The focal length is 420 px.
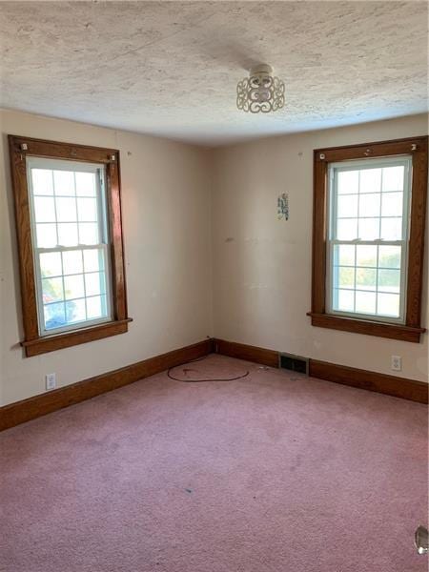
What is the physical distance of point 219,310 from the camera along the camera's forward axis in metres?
4.90

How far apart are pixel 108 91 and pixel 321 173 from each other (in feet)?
6.83

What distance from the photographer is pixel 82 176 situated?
361 cm

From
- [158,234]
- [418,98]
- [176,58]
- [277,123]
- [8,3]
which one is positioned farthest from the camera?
[158,234]

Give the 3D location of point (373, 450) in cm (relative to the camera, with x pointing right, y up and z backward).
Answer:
(105, -109, -279)

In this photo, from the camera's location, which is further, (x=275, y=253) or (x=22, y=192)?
(x=275, y=253)

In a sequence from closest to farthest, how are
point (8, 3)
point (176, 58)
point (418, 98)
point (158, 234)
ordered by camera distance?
point (8, 3) → point (176, 58) → point (418, 98) → point (158, 234)

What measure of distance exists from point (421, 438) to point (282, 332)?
1.71 meters

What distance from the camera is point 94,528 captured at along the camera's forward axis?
2121 millimetres

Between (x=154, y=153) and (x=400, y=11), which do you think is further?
(x=154, y=153)

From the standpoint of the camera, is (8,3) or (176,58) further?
(176,58)

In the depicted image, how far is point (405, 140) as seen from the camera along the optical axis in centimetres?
337

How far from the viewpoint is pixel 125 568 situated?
1.86 metres

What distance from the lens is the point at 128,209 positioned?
155 inches

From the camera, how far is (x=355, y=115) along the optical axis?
332 cm

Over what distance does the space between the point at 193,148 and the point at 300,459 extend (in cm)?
326

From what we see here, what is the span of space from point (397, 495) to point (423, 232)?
2.00m

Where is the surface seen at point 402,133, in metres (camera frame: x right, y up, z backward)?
(1.51, 1.22, -3.39)

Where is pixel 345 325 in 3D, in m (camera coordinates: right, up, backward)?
(1.20, -0.36, -3.88)

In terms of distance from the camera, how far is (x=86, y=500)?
7.67 ft

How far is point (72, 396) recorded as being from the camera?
3.58 meters

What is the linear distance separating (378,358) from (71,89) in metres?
3.17

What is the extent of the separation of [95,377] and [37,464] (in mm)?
1124
